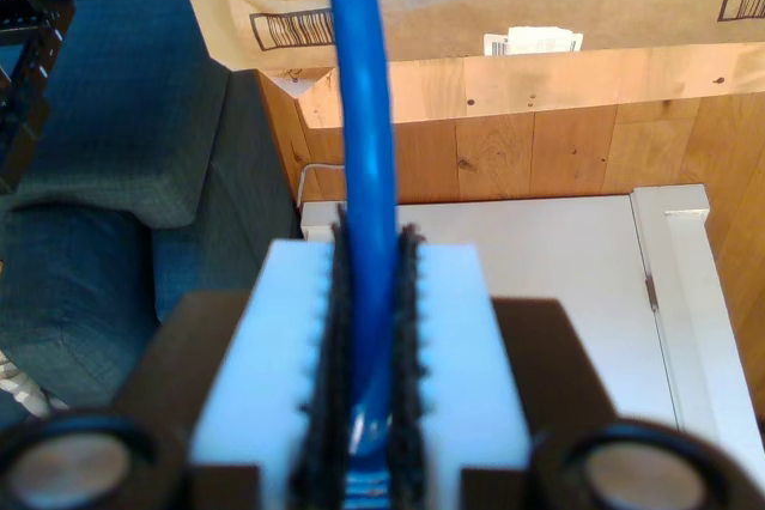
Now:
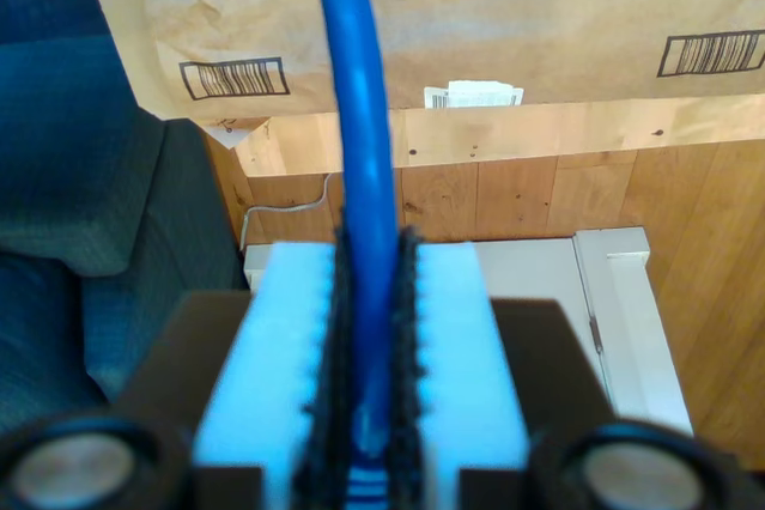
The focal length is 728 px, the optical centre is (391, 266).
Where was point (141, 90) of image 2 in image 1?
[213, 42]
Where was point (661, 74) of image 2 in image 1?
[722, 19]
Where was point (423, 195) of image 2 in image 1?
[477, 151]
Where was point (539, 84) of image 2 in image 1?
[598, 29]
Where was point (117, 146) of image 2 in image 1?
[183, 102]
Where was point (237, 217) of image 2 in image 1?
[294, 174]
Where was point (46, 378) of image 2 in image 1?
[120, 323]
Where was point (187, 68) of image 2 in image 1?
[257, 19]
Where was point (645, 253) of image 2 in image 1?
[705, 210]
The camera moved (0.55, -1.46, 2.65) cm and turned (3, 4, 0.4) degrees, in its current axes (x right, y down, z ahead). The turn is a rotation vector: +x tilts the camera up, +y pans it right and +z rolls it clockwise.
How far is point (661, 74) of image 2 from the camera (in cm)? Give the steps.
In image 1: (722, 19)
Lens distortion: small
With the camera's turn undone = (722, 19) rotated by (-3, -4, -0.4) degrees = (656, 65)
Disparity in y = 65 - 74 = -9 px, too small to triangulate
Estimated depth ≈ 56.1 cm
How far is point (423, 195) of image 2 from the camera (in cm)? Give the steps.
In image 1: (477, 151)
Lens distortion: small
With the camera's turn undone = (477, 151) rotated by (-3, -4, -0.4) degrees = (425, 190)
Disparity in y = 190 - 195 = -5 px, too small to triangulate
Estimated depth ≈ 200.7 cm
